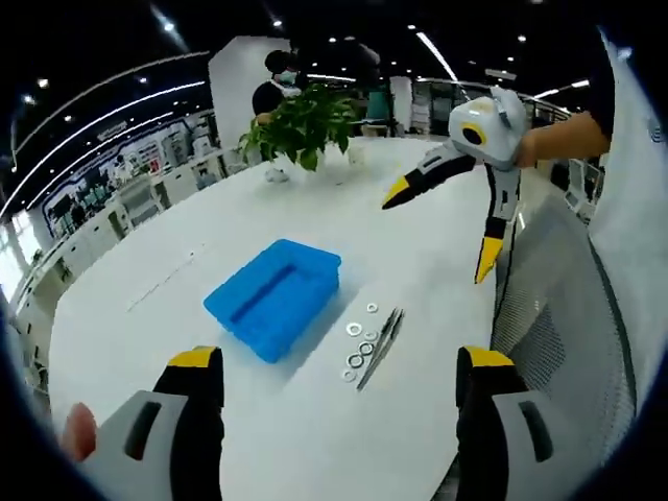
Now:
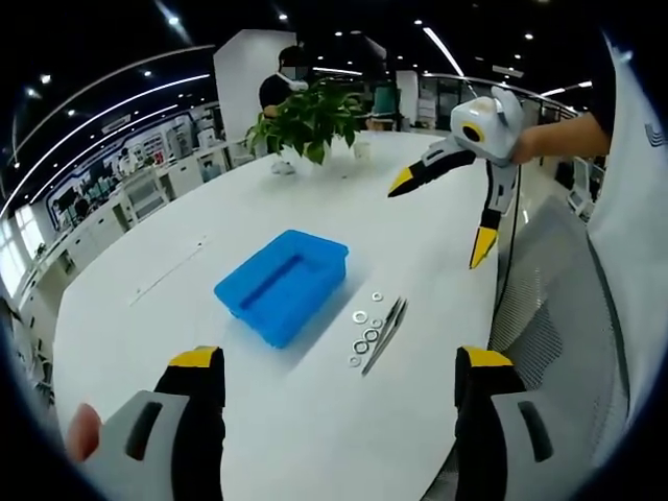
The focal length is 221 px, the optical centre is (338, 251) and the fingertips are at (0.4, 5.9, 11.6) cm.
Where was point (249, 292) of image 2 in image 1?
[242, 304]
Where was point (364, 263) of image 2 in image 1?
[358, 273]
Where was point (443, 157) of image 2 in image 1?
[440, 164]
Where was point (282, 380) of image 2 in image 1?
[276, 394]
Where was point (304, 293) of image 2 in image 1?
[295, 305]
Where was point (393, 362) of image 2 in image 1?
[390, 375]
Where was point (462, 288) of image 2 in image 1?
[461, 298]
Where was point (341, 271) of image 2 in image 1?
[335, 282]
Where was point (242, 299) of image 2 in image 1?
[234, 311]
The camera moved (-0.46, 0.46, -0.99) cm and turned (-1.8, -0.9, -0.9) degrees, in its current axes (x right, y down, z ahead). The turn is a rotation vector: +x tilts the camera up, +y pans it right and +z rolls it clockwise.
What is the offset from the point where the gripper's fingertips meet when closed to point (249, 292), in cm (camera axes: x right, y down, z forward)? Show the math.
In image 1: (242, 304)
Lens distortion: small
Corrected for the turn = (242, 304) rotated by (1.8, 0.9, 0.9) degrees = (246, 295)
Parallax in x = 246 - 249 = -3 px, too small to triangulate
Depth ≈ 32.1 cm
Right of the camera ≈ -13.8 cm
Down from the camera ≈ 6.4 cm
Offset = (right, down, depth) - fingertips = (-13.8, 6.4, 32.1) - (0.4, 5.9, 11.6) = (-14.2, 0.5, 20.5) cm
Between the fingers? no
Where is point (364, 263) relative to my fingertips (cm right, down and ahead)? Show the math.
In image 1: (358, 273)
Lens distortion: small
Corrected for the turn = (358, 273) rotated by (1.8, 0.9, 0.9) degrees = (361, 266)
Parallax in x = 361 - 364 = -3 px, too small to triangulate
Depth ≈ 36.5 cm
Right of the camera = (x - centre x) * depth / focal length = (364 - 338) * 36.5 / 221 = 4.3 cm
Down from the camera = (y - centre y) * depth / focal length = (263 - 251) * 36.5 / 221 = 2.0 cm
Offset = (right, down, depth) - fingertips = (4.3, 2.0, 36.5) - (0.4, 5.9, 11.6) = (3.9, -3.9, 24.9) cm
Between the fingers? no
